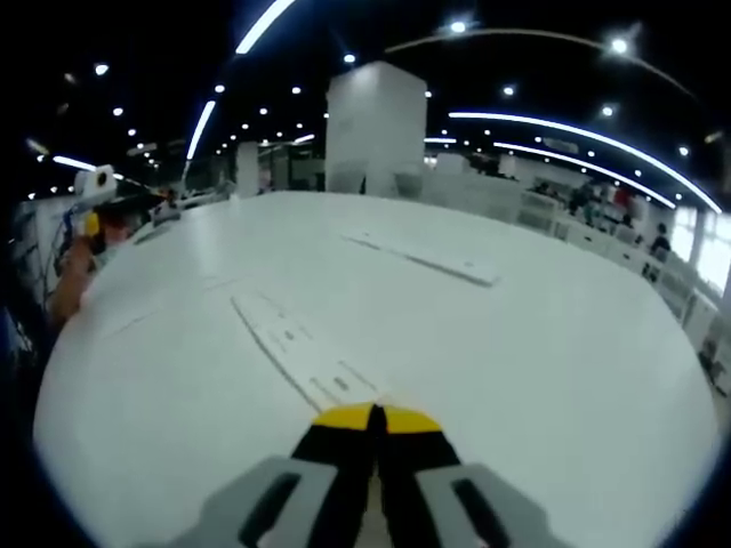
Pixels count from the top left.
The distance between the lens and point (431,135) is 454.5 cm.
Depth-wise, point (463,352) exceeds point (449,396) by 3.4 cm.
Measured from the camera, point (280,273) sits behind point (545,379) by 14.2 cm.
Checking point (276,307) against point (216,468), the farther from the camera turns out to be point (276,307).
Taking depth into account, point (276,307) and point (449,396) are 16.2 cm apart.
